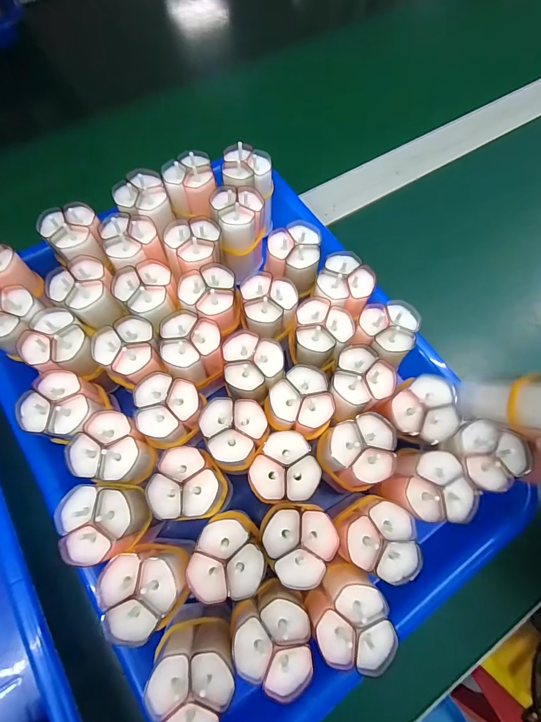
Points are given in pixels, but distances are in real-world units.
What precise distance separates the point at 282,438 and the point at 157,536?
0.10 metres

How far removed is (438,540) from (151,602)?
165 millimetres

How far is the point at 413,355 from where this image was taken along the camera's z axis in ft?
0.79

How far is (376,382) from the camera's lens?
7.69 inches

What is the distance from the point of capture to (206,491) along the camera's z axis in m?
0.17

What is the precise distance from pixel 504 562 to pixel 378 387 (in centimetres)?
15.8

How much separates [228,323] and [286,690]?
0.17 meters

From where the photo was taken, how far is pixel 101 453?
0.571ft

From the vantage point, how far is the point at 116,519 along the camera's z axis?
16.7cm

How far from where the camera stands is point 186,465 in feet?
0.58

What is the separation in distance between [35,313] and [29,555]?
13.1 cm

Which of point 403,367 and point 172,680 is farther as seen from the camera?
point 403,367

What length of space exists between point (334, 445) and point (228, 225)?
149mm

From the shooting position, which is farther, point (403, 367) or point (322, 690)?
point (403, 367)

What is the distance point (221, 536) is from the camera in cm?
16.8

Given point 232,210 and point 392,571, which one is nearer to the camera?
point 392,571

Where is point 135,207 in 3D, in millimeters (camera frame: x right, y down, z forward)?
(-85, -97, 225)

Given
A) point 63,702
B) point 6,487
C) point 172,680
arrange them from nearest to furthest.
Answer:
point 172,680
point 63,702
point 6,487

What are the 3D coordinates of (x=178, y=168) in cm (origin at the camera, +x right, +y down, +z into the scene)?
(-6.0, -12.6, 23.4)

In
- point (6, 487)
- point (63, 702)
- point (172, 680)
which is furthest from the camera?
point (6, 487)

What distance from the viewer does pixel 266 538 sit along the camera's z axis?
0.17 metres

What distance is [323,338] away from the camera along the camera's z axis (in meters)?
0.20

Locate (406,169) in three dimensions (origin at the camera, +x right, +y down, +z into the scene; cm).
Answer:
(12.9, -18.2, 33.9)
